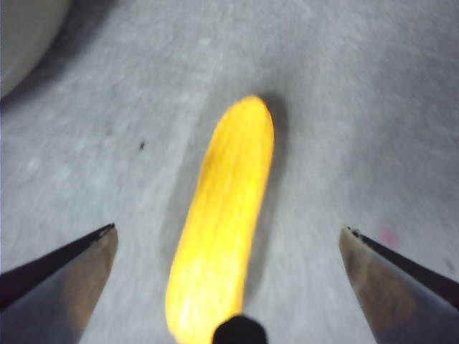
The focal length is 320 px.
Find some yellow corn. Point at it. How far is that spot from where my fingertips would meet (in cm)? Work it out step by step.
Where the fingertips would meet: at (234, 233), depth ≈ 13.4 cm
Yellow corn: at (204, 295), depth ≈ 16.7 cm
Ahead = object depth − fingertip depth = 16.7 − 13.4 = 3.3 cm
Right of the fingertips ≈ -1.6 cm
Down from the fingertips ≈ 3.8 cm
Distance = √(ahead² + right² + down²) = √(3.3² + (-1.6)² + 3.8²) = 5.3 cm
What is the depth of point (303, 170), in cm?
19.8
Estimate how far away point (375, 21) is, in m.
0.195
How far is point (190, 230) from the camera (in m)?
0.174
